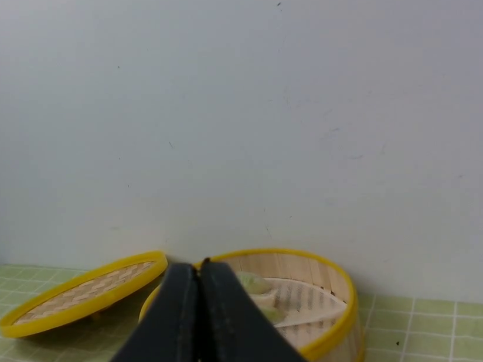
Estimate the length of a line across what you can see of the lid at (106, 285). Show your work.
True span: about 24.8 cm
Edge pixels: (0, 330), (167, 261)
Apparent span = sqrt((167 - 0)^2 + (330 - 261)^2) = 181 px
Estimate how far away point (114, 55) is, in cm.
80.1
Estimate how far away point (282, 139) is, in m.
0.711
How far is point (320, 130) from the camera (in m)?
0.681
